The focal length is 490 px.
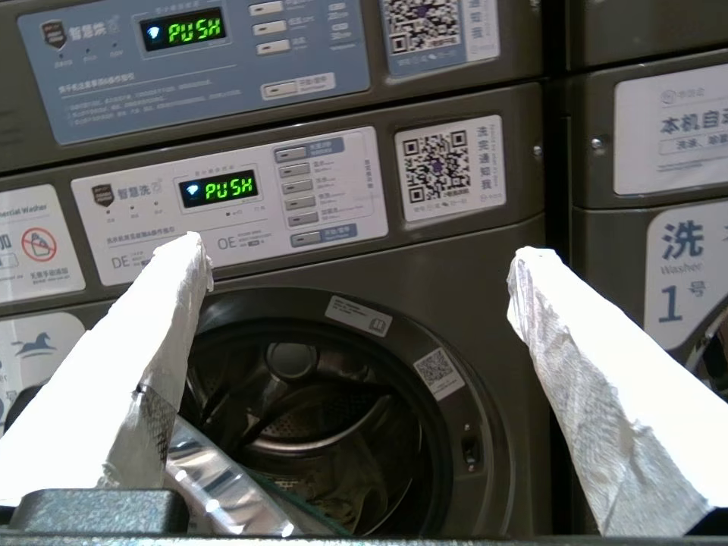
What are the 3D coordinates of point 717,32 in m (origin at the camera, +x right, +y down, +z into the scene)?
(0.298, -0.204, 0.452)

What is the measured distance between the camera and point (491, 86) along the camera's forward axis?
1.538ft

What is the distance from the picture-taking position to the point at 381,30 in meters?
0.430

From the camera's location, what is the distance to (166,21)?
0.402m

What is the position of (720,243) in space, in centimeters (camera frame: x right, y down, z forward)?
(34.2, -2.8, 51.1)

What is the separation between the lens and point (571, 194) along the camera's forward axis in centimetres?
53.5

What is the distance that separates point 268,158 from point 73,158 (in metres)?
0.177

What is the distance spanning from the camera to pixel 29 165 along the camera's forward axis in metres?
0.422

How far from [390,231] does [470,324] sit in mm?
137

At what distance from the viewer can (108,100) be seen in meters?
0.414

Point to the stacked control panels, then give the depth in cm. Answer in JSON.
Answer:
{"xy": [226, 189], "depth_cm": 44.6}

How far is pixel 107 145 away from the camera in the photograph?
42.4cm

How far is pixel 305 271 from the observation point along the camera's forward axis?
480mm

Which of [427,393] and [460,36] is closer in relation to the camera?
[460,36]

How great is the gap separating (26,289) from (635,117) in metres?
0.595

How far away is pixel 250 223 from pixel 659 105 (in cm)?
38.3

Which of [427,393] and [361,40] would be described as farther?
[427,393]

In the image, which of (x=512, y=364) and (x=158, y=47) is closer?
(x=158, y=47)
